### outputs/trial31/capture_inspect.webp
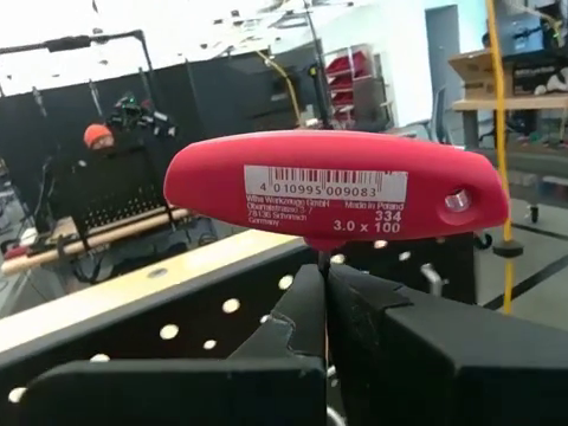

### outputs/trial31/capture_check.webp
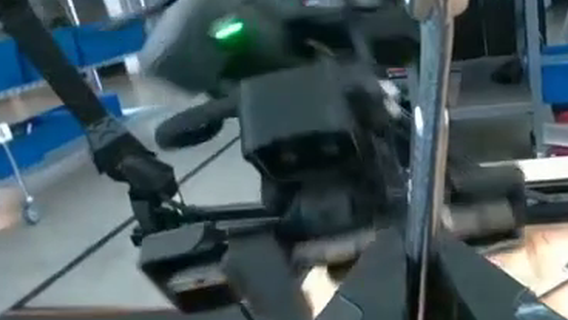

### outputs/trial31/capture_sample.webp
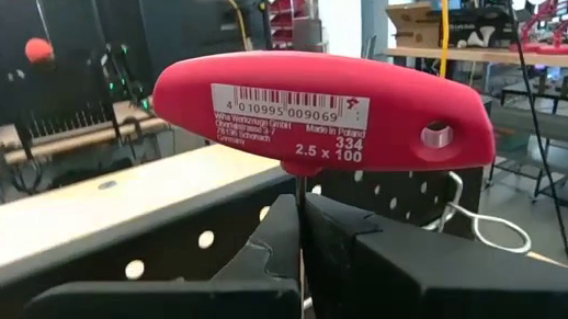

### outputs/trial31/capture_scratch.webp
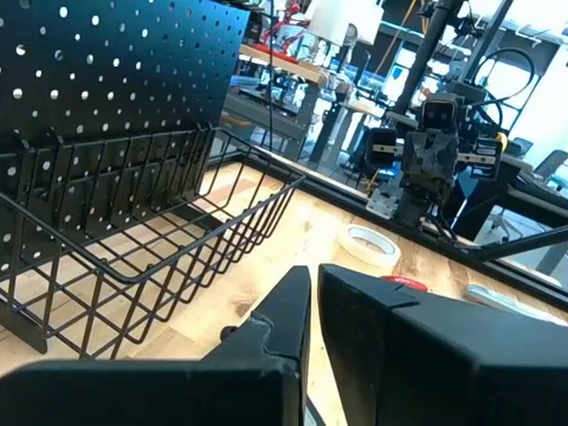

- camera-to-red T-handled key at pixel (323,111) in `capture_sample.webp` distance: 0.09m
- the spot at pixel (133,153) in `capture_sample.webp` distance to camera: 2.16m
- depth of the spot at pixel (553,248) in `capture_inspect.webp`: 2.44m
